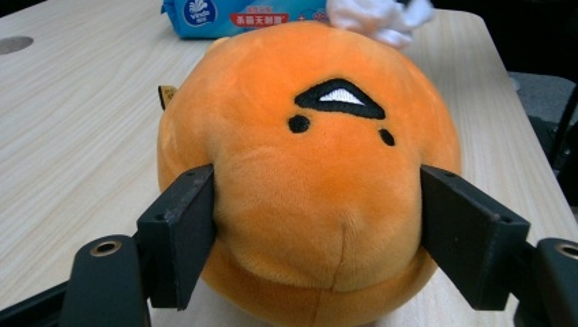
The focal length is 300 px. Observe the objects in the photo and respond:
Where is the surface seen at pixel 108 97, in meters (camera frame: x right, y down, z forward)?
(-0.155, -0.057, 0.253)

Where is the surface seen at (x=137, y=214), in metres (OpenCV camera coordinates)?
(-0.087, 0.029, 0.169)

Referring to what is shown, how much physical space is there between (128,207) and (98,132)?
0.275 ft

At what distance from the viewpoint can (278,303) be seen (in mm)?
78

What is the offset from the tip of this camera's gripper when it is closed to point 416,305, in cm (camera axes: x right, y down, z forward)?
(4.8, 5.7, 2.0)

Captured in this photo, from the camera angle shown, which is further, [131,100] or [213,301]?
[131,100]

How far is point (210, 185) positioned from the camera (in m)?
0.079

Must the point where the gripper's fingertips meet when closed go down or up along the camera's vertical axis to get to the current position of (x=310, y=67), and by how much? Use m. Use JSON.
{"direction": "up", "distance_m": 0.036}

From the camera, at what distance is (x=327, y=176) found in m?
0.071

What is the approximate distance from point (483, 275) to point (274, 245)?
47 millimetres

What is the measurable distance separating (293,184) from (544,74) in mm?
1632

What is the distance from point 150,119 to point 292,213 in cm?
20.0

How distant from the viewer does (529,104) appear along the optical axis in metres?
1.341

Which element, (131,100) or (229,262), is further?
(131,100)

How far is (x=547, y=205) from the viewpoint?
0.569ft

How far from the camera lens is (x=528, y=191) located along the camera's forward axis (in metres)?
0.181

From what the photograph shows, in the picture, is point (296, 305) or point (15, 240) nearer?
point (296, 305)

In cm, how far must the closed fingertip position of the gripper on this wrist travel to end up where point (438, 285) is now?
8.4

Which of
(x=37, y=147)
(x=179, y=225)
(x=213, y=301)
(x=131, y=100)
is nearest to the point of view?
(x=179, y=225)

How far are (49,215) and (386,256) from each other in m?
0.188

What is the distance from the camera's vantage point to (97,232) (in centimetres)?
16.1

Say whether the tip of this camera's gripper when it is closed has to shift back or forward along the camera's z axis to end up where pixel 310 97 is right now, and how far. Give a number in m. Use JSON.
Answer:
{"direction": "back", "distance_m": 0.032}

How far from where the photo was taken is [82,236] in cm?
15.9

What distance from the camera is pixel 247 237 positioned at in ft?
0.241

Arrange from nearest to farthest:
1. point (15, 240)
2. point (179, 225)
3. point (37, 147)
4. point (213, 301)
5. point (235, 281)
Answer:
point (179, 225) < point (235, 281) < point (213, 301) < point (15, 240) < point (37, 147)

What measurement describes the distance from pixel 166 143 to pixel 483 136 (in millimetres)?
220

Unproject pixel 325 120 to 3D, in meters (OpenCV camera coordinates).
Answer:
(0.009, -0.011, 0.078)
